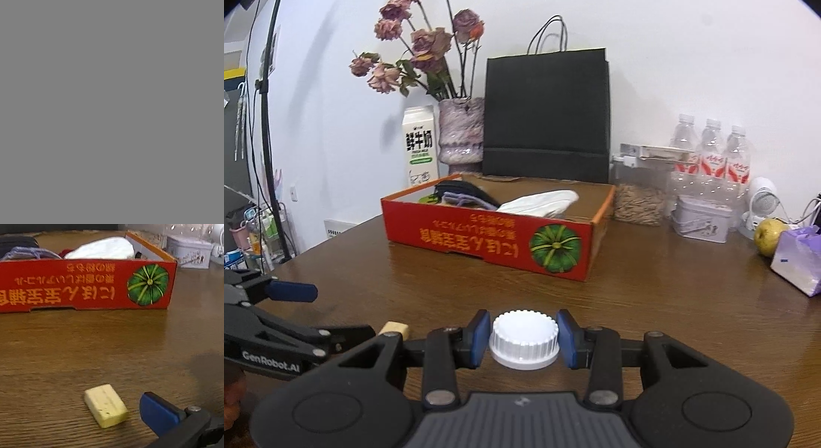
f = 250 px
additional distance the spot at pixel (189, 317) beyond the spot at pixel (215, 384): 4.4 inches
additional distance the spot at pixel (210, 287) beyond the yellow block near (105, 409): 11.7 inches
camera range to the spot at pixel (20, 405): 7.1 inches
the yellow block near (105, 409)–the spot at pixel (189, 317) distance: 8.4 inches
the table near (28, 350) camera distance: 9.5 inches
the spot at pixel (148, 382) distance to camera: 8.7 inches
